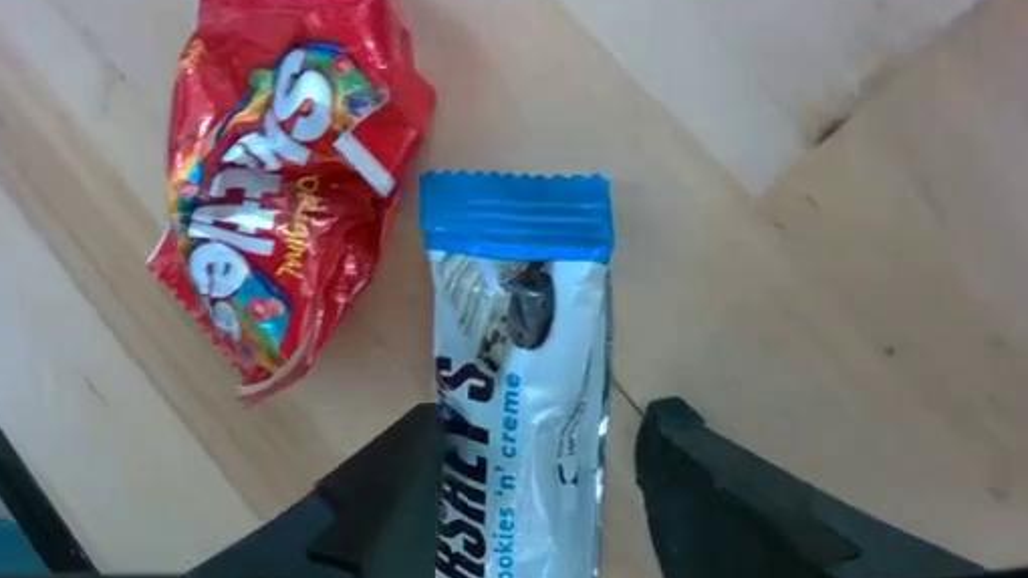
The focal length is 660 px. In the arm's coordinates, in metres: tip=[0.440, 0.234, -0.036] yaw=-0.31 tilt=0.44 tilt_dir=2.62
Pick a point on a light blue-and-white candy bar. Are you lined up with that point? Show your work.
Light blue-and-white candy bar: at (510, 355)
Going straight down, the gripper lands at: (559, 440)
Error right in the image ≈ -0.004 m
Error up in the image ≈ 0.018 m
Image right, in the arm's axes = (cos(yaw), sin(yaw)) = (cos(-0.31), sin(-0.31)) = (0.952, -0.305)
Image up, in the arm's axes = (-sin(yaw), cos(yaw)) = (0.305, 0.952)
Move = error right · image right + error up · image up = -0.004 · (0.952, -0.305) + 0.018 · (0.305, 0.952) = (0.002, 0.018) m
New position = tip + move = (0.440, 0.234) + (0.002, 0.018) = (0.442, 0.252) m
Length of the move = √(0.002² + 0.018²) = 0.018 m
Lined up (within 0.02 m)? 0.018 < 0.02, so yes
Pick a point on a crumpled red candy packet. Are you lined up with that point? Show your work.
Crumpled red candy packet: at (277, 174)
Going straight down, the gripper lands at: (559, 440)
Error right in the image ≈ -0.038 m
Error up in the image ≈ 0.043 m
Image right, in the arm's axes = (cos(yaw), sin(yaw)) = (cos(-0.31), sin(-0.31)) = (0.952, -0.305)
Image up, in the arm's axes = (-sin(yaw), cos(yaw)) = (0.305, 0.952)
Move = error right · image right + error up · image up = -0.038 · (0.952, -0.305) + 0.043 · (0.305, 0.952) = (-0.023, 0.053) m
New position = tip + move = (0.440, 0.234) + (-0.023, 0.053) = (0.417, 0.287) m
Length of the move = √((-0.023)² + 0.053²) = 0.058 m
Lined up (within 0.02 m)? 0.058 ≥ 0.02, so no
